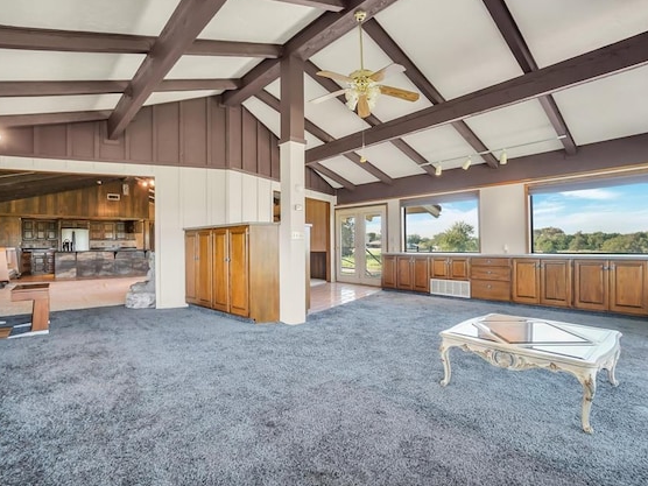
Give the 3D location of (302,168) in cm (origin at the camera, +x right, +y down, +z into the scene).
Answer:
(-30, -104, 458)

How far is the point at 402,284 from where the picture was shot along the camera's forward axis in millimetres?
7593

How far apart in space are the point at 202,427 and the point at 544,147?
264 inches

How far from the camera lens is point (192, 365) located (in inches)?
115

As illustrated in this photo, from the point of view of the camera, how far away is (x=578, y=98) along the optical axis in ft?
15.5

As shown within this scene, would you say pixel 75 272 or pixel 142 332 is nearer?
pixel 142 332

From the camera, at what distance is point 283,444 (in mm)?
1747

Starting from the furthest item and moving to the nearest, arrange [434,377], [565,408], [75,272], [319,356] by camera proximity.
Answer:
[75,272] → [319,356] → [434,377] → [565,408]

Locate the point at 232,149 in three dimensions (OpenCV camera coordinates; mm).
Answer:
(-1763, -1792, 6305)

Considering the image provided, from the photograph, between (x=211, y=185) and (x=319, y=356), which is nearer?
(x=319, y=356)

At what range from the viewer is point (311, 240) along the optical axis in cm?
938

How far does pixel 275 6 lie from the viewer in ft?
12.0

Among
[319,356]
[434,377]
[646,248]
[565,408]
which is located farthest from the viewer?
[646,248]

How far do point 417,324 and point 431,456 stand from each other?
2.88m

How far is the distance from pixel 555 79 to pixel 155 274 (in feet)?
21.2

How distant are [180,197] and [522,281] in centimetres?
629

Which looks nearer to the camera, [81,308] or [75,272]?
[81,308]

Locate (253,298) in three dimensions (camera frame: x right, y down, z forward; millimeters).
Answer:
(-953, 755, 4435)

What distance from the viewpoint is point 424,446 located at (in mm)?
1732

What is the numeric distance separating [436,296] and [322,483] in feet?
19.5

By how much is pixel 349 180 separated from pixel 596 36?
5837 millimetres

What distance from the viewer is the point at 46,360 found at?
9.95 feet

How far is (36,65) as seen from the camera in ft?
11.4
